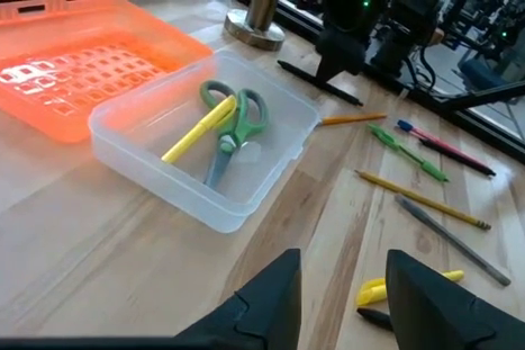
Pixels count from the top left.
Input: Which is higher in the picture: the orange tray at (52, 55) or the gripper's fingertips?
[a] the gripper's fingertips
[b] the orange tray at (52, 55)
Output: [b]
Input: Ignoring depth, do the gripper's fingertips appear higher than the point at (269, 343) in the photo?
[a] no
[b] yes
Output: [b]
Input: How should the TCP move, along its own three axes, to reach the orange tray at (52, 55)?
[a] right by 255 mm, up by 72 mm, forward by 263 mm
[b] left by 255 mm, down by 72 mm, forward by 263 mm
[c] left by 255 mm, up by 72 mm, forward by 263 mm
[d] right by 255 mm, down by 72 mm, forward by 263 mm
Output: [c]
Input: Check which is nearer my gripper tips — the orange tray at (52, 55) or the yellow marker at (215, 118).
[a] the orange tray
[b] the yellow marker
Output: [b]
